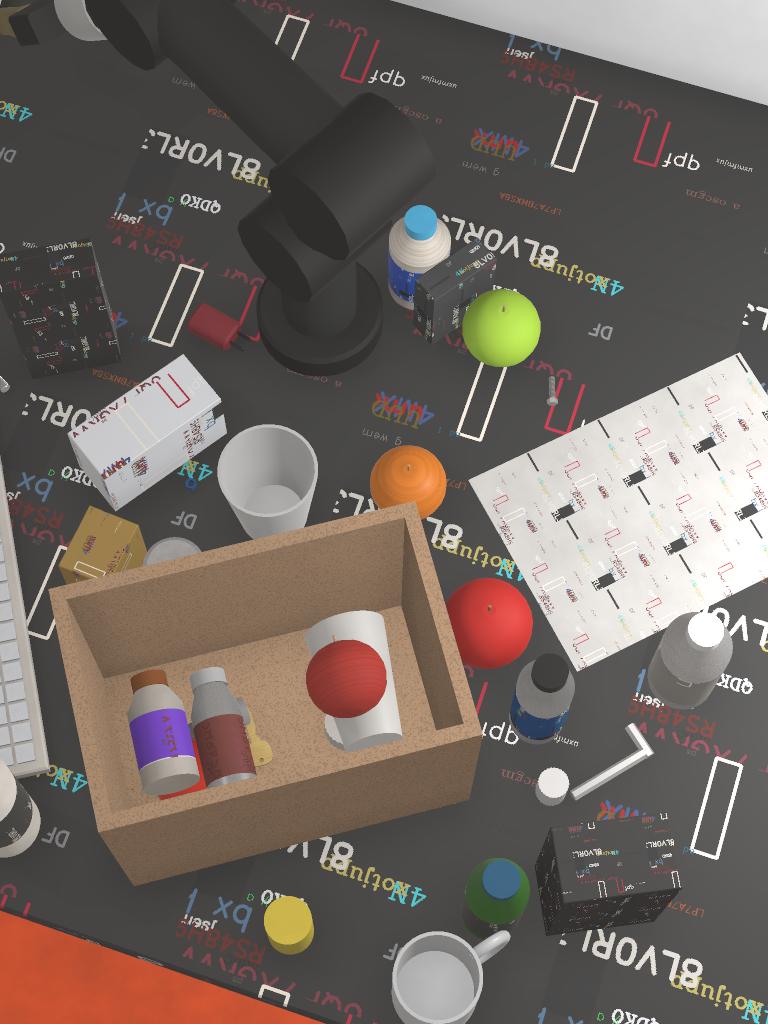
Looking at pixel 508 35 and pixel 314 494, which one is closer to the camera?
pixel 314 494

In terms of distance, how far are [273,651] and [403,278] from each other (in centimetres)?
37.6

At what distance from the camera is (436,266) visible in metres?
1.710

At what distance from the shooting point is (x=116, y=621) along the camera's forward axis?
152.4 centimetres

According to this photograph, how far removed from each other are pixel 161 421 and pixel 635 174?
55.6 centimetres

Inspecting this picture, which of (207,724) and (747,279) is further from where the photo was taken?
(747,279)

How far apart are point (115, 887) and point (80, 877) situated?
3.2 centimetres

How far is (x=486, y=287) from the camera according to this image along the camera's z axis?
1.753 m

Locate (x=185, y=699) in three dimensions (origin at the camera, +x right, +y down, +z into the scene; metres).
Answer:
(-0.177, 0.168, 1.644)

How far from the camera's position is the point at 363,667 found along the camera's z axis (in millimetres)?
1503

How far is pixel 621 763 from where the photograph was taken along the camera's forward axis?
5.309 ft

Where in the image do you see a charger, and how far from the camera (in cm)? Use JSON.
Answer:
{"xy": [215, 327], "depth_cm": 176.3}

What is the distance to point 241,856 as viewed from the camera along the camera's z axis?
1587 millimetres

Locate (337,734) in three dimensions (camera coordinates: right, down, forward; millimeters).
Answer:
(-41, 195, 1608)

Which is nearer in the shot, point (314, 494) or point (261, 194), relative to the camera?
point (314, 494)

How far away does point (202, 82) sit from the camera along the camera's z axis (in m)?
1.545

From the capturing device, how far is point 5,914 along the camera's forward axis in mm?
2234

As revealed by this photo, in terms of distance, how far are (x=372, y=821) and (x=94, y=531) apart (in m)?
0.349
